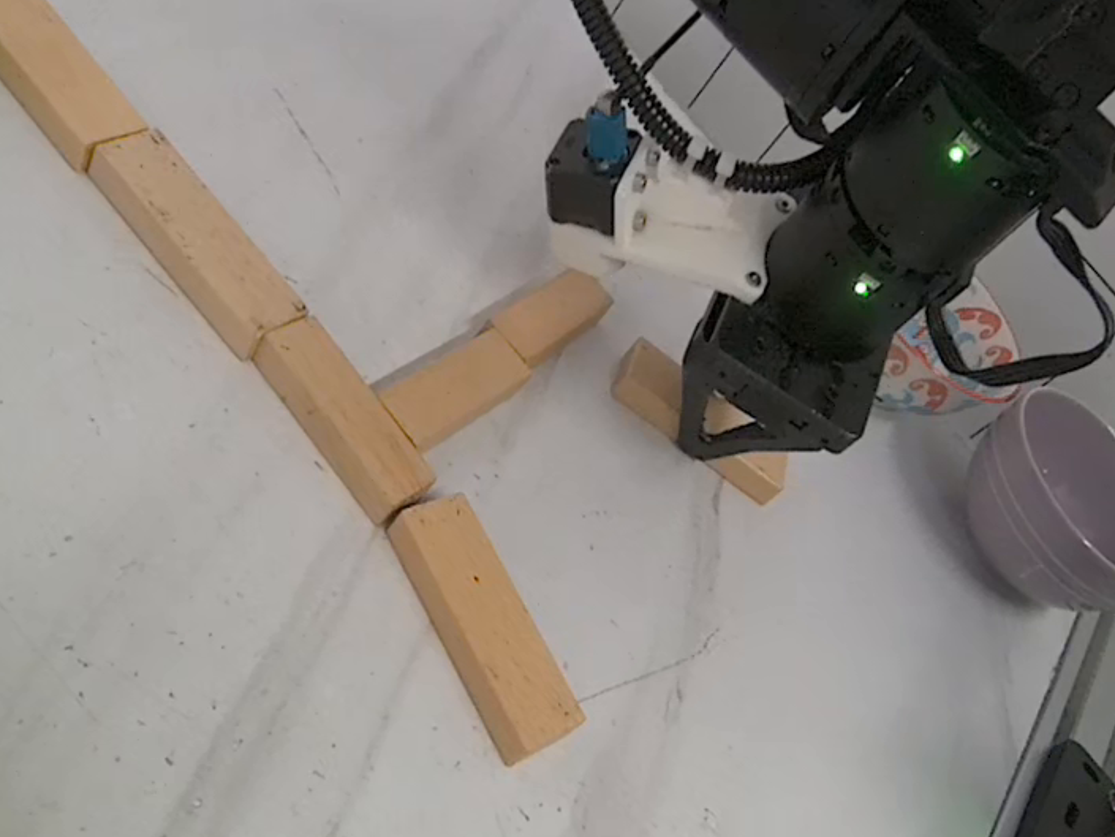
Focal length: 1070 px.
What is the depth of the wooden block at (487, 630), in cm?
34.9
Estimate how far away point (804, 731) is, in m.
0.439
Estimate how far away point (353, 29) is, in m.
0.519
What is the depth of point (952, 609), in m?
0.535
